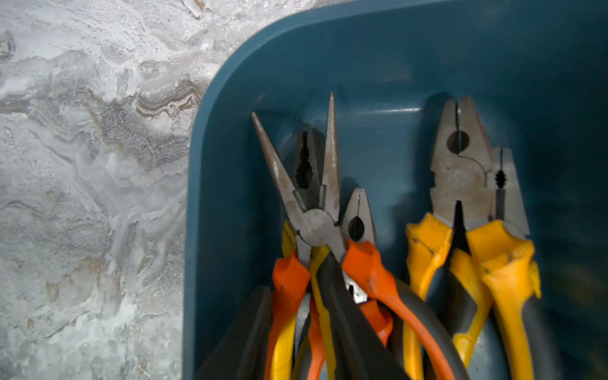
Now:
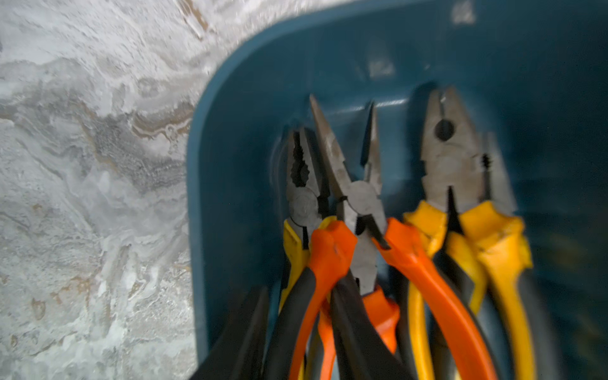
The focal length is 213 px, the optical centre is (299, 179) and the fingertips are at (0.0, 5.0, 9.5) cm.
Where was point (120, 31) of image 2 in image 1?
[123, 20]
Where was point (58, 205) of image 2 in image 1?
[69, 190]
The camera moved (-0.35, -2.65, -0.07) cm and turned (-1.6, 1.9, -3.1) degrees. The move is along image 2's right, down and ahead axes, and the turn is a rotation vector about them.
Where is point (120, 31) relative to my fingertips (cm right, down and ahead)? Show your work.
In image 1: (123, 20)
Lens distortion: small
Corrected for the turn = (123, 20) rotated by (1.6, -1.9, 3.1) degrees = (116, -4)
Parallax in y = -4 − 31 = -35 px
Pixels from centre = -4 − 179 = -183 px
Depth = (focal length × move down − pixels from centre × move ahead) / parallax = (213 × (-2.65) − (-183) × (-0.07)) / (-35) = (-564.45 − 12.81) / (-35) = -577.26 / (-35) = 16.5 cm
Right of the camera ≈ -14.0 cm
Down from the camera ≈ -10.7 cm
Offset = (right, down, depth) − fingertips = (-14.0, -10.7, 16.5) − (0.0, 5.0, 9.5) = (-14.0, -15.7, 7.0) cm
Between the fingers? no
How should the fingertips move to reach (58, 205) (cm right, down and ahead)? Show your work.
In image 1: (69, 190)
Lens distortion: small
Corrected for the turn = (69, 190) rotated by (1.6, -1.9, 3.1) degrees = (53, 171)
Parallax in y = 171 − 205 = -34 px
Pixels from centre = 171 − 179 = -8 px
Depth = (focal length × move down − pixels from centre × move ahead) / parallax = (213 × (-2.65) − (-8) × (-0.07)) / (-34) = (-564.45 − 0.56) / (-34) = -565.01 / (-34) = 16.6 cm
Right of the camera = (x − centre x) × depth / focal length = (58 − 299) × 16.6 / 213 = -18.8 cm
Down from the camera = (y − centre y) × depth / focal length = (205 − 179) × 16.6 / 213 = 2.0 cm
Offset = (right, down, depth) − fingertips = (-18.8, 2.0, 16.6) − (0.0, 5.0, 9.5) = (-18.8, -3.0, 7.1) cm
Between the fingers? no
